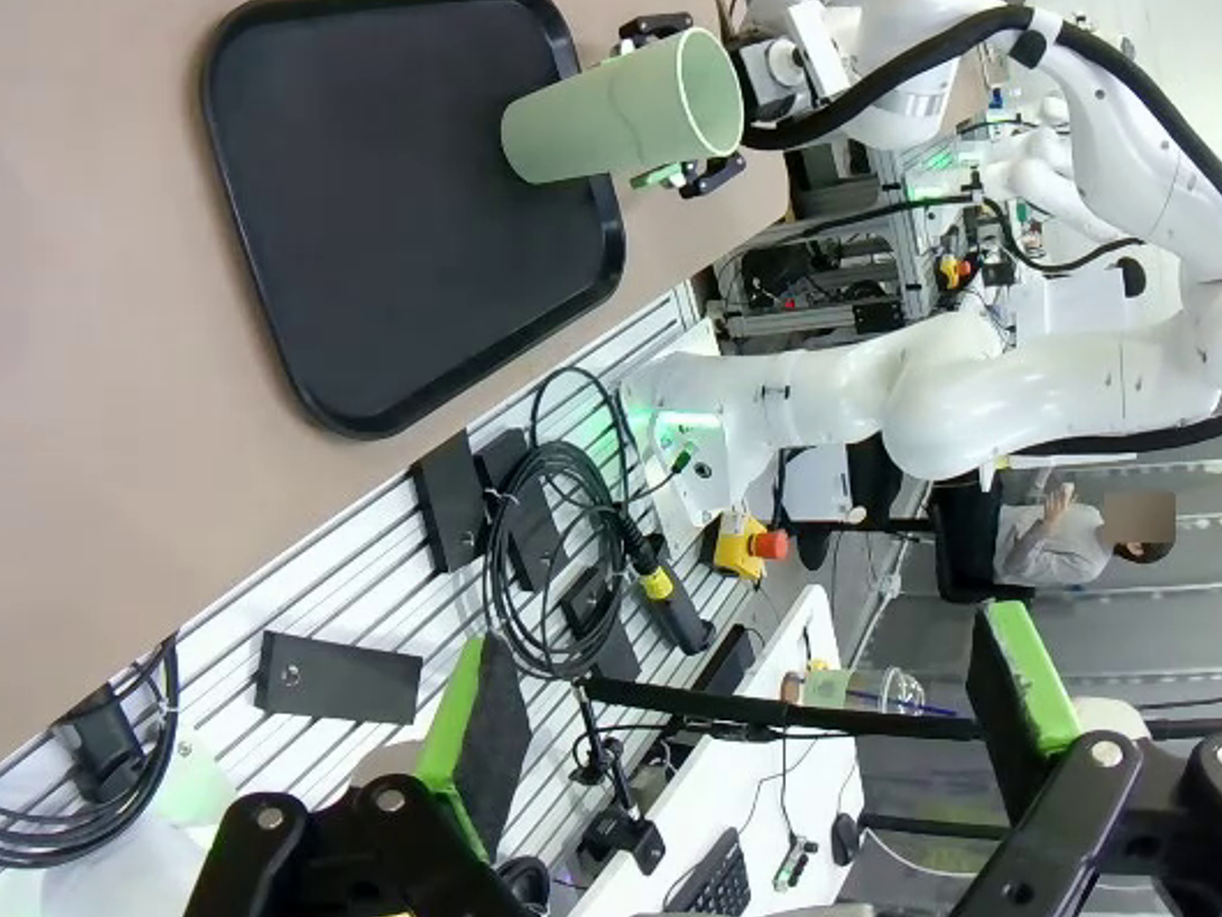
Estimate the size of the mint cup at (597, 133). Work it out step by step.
True size ≈ 17.1 cm
Endpoints: (513, 166), (735, 81)
Apparent size = sqrt((735 - 513)^2 + (166 - 81)^2) = 238 px
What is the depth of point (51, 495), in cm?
30.0
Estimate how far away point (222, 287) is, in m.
0.389
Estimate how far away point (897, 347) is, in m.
0.893
